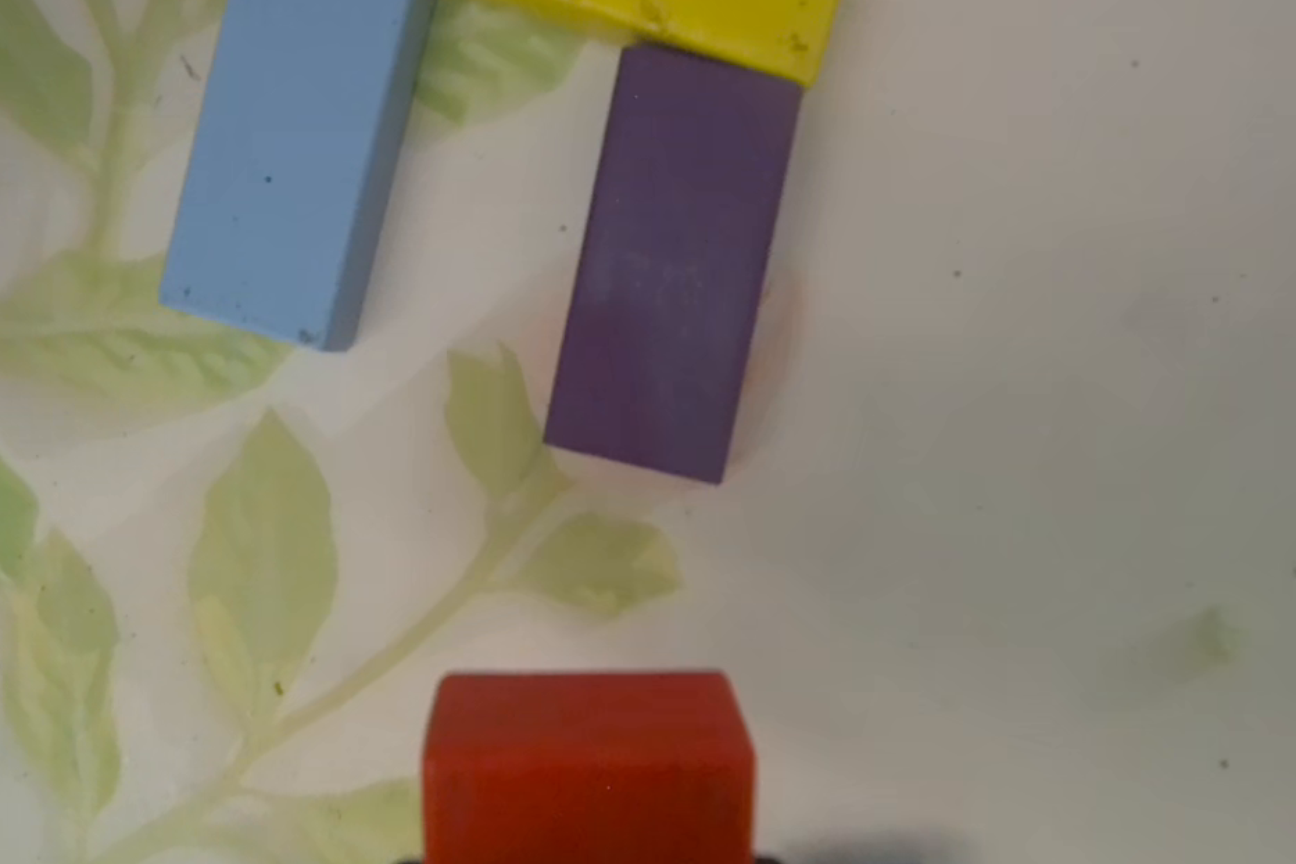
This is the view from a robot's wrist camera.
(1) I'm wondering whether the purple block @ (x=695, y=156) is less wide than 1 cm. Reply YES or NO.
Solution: NO
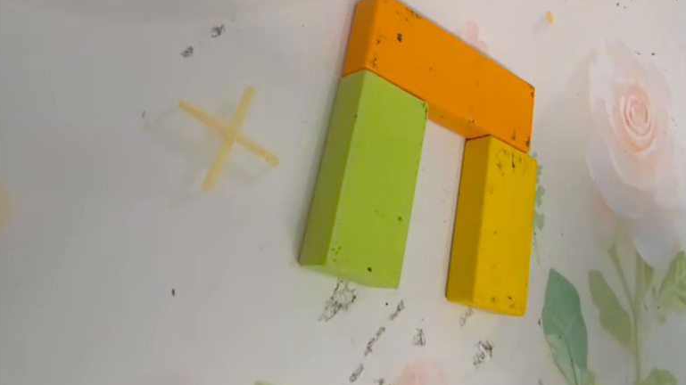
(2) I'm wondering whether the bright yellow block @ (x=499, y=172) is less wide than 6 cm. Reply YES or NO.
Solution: YES
